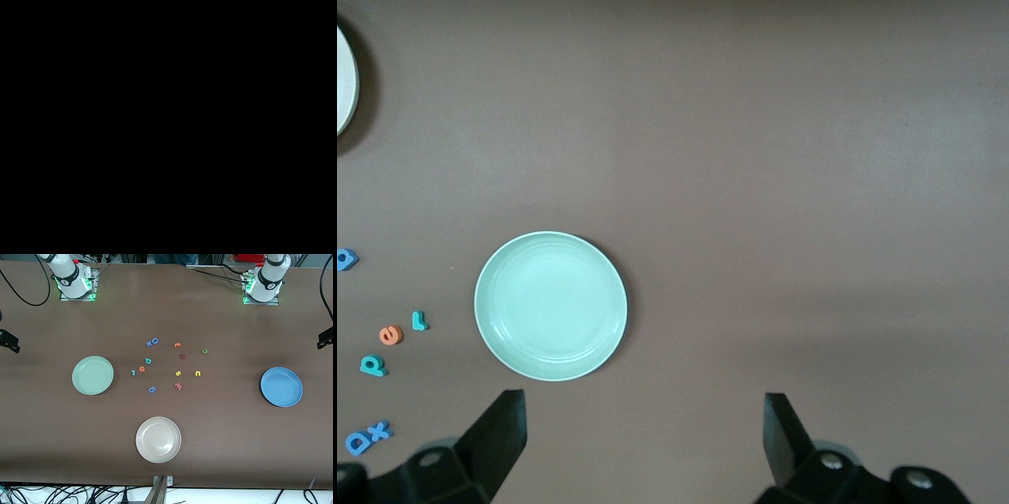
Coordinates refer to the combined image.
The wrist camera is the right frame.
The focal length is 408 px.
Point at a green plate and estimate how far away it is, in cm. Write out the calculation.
Pixel: (551, 306)
Edges: (474, 306), (626, 306)
Size in pixels = 626 - 474 = 152 px
Actual size ~ 20.0 cm
Distance = focal length * actual size / size in pixels = 408 * 20.0 / 152 = 53.7 cm
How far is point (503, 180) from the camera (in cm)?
53.3
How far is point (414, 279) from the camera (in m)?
0.55
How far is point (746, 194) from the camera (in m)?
0.53
